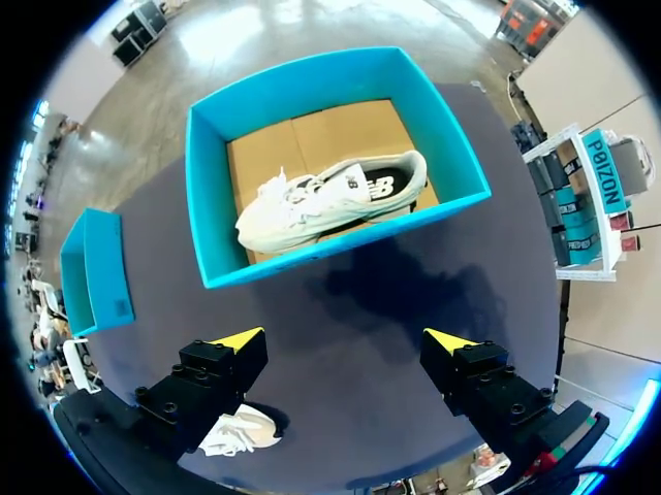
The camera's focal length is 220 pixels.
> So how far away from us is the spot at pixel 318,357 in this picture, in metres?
About 0.35 m.
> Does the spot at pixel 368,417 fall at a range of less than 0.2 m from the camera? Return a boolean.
False
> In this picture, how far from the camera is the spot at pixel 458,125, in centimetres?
About 23 cm.
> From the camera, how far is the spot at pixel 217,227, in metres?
About 0.28 m.
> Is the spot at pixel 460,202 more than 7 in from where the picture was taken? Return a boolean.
True
